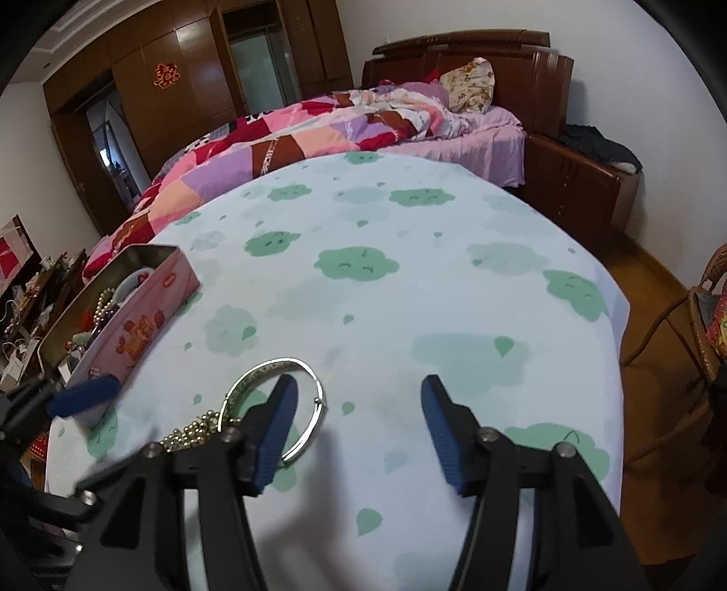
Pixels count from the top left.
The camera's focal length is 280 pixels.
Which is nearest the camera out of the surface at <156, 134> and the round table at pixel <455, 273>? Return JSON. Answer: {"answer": "round table at pixel <455, 273>"}
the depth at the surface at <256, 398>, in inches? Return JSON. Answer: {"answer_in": 6.2}
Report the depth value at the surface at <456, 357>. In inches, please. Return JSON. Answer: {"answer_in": 5.9}
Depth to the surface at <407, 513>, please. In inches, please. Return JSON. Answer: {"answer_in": 3.8}
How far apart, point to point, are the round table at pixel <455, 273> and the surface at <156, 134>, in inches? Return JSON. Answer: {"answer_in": 136.5}
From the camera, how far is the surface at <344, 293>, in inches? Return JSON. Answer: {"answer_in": 8.1}
